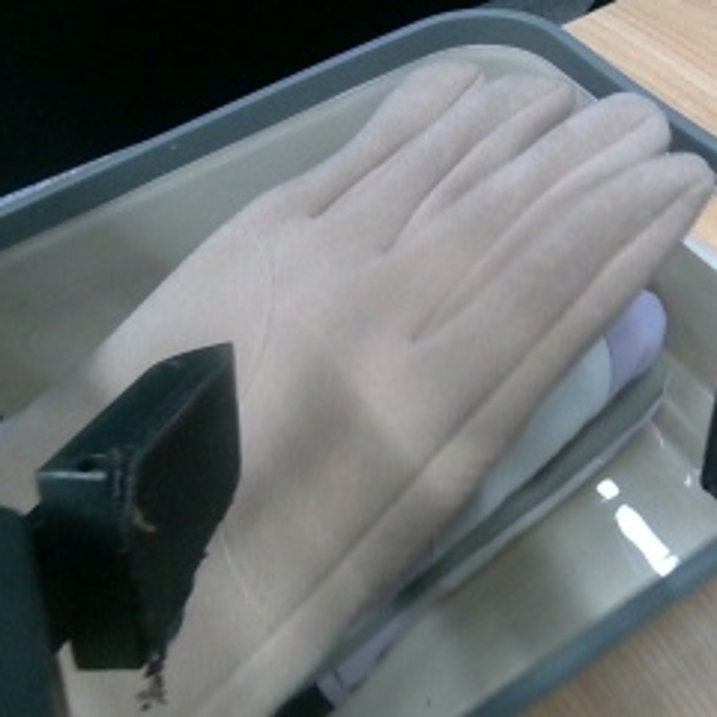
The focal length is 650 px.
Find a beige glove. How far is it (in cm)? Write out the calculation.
Location: (410, 285)
Edges: (204, 249), (457, 502)
Size in pixels = sqrt((457 - 204)^2 + (502 - 249)^2) = 358 px
Actual size: about 8.1 cm
Distance = focal length * actual size / size in pixels = 650 * 8.1 / 358 = 14.7 cm
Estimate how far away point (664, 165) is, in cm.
14.2
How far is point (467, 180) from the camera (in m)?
0.150
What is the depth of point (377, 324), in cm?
13.7
